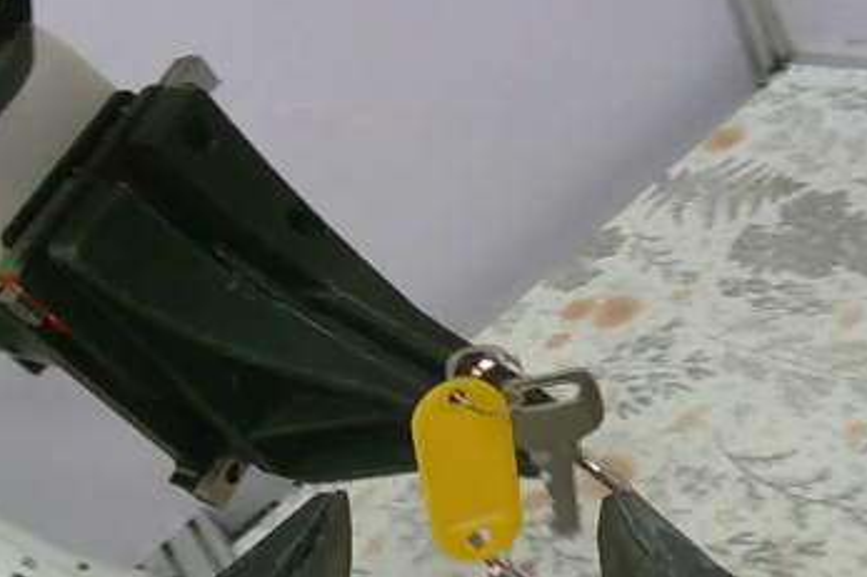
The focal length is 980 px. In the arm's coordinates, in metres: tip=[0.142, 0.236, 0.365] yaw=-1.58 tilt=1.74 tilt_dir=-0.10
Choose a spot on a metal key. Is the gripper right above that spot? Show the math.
Metal key: pixel (540, 423)
Going straight down, the gripper lands: below the picture
Offset right in the picture ~ -0.005 m
Offset up in the picture ~ 0.063 m
Picture right, in the arm's axes = (cos(yaw), sin(yaw)) = (cos(-1.58), sin(-1.58)) = (-0.009, -1.000)
Picture up, in the arm's axes = (-sin(yaw), cos(yaw)) = (1.000, -0.009)
Move = offset right * picture right + offset up * picture up = -0.005 * (-0.009, -1.000) + 0.063 * (1.000, -0.009) = (0.063, 0.004) m
Target = tip + move = (0.142, 0.236) + (0.063, 0.004) = (0.205, 0.240) m
Distance to move = sqrt(0.063**2 + 0.004**2) = 0.063 m
Lined up (within 0.02 m)? 0.063 >= 0.02, so no
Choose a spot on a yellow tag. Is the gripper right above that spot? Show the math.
Yellow tag: pixel (463, 440)
Going straight down, the gripper lands: below the picture
Offset right in the picture ~ -0.015 m
Offset up in the picture ~ 0.047 m
Picture right, in the arm's axes = (cos(yaw), sin(yaw)) = (cos(-1.58), sin(-1.58)) = (-0.009, -1.000)
Picture up, in the arm's axes = (-sin(yaw), cos(yaw)) = (1.000, -0.009)
Move = offset right * picture right + offset up * picture up = -0.015 * (-0.009, -1.000) + 0.047 * (1.000, -0.009) = (0.047, 0.015) m
Target = tip + move = (0.142, 0.236) + (0.047, 0.015) = (0.189, 0.251) m
Distance to move = sqrt(0.047**2 + 0.015**2) = 0.049 m
Lined up (within 0.02 m)? 0.049 >= 0.02, so no
